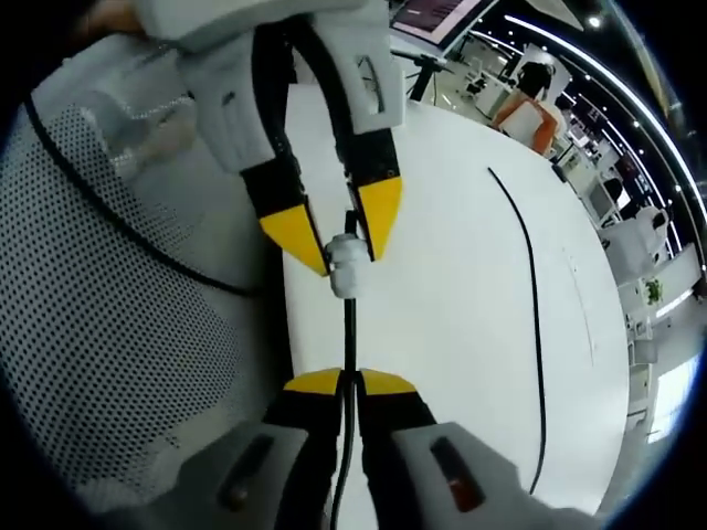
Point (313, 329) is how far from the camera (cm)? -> 19.0 centimetres
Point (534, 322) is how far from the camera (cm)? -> 25.8 centimetres
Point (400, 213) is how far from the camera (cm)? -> 27.1 centimetres
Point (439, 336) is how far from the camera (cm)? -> 21.5 centimetres
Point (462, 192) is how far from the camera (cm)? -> 32.9 centimetres
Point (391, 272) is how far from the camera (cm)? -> 23.3 centimetres
